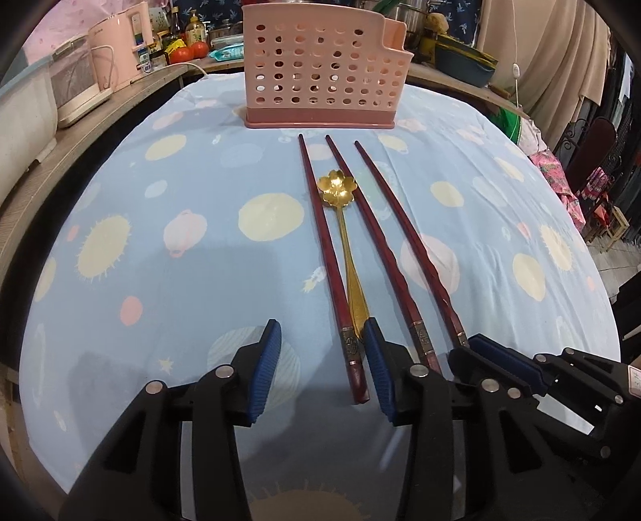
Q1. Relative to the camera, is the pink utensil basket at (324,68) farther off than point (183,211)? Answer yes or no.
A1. yes

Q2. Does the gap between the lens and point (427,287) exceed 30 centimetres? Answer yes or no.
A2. no

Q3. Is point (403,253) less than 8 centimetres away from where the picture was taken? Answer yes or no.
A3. no

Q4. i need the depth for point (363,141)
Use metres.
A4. 0.239 metres

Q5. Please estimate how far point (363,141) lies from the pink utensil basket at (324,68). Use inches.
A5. 3.6 inches

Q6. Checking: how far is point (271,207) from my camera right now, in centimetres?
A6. 17.4 centimetres

